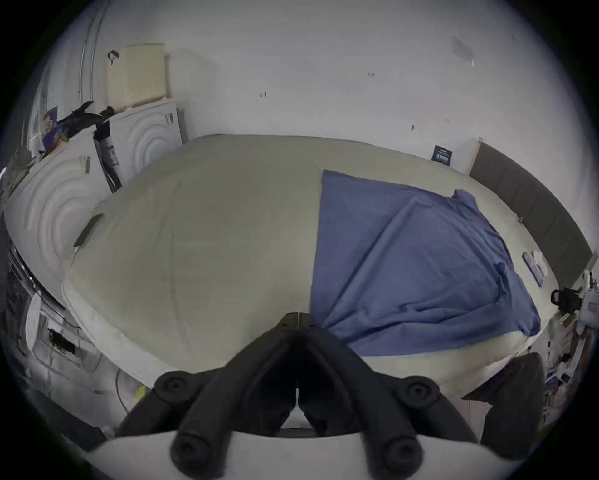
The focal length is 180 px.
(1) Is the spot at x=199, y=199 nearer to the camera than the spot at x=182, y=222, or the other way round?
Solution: The spot at x=182, y=222
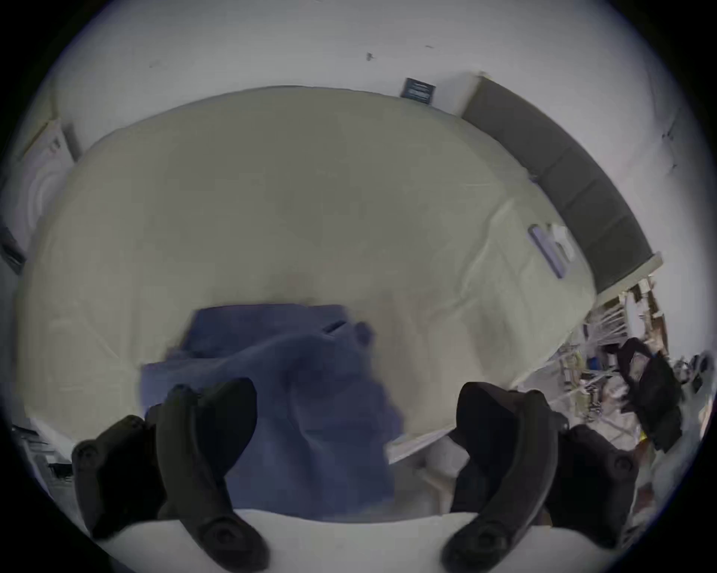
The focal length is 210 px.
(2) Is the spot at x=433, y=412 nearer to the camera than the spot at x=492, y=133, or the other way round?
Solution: The spot at x=433, y=412
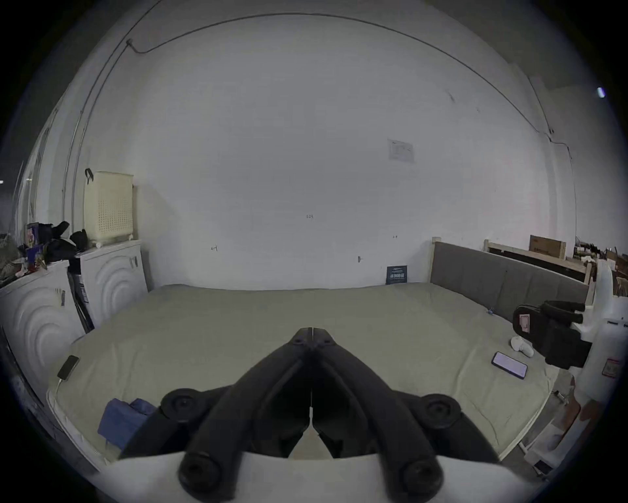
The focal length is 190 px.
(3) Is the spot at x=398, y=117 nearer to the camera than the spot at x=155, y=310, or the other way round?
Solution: The spot at x=155, y=310
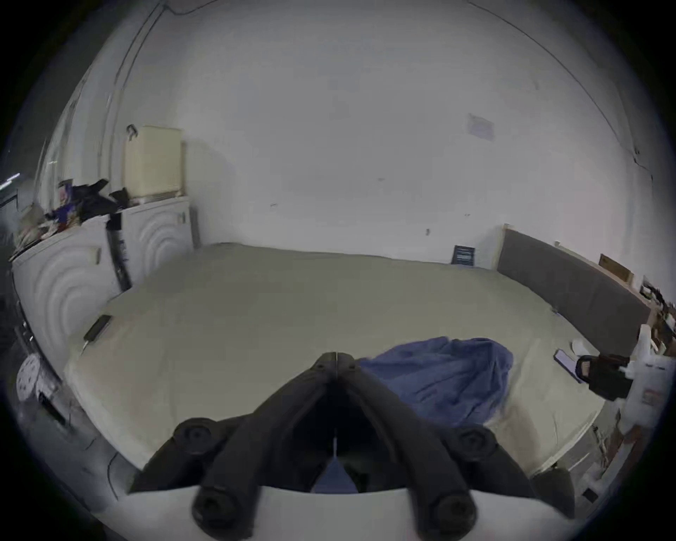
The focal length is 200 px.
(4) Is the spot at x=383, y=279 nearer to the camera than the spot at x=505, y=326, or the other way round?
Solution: The spot at x=505, y=326
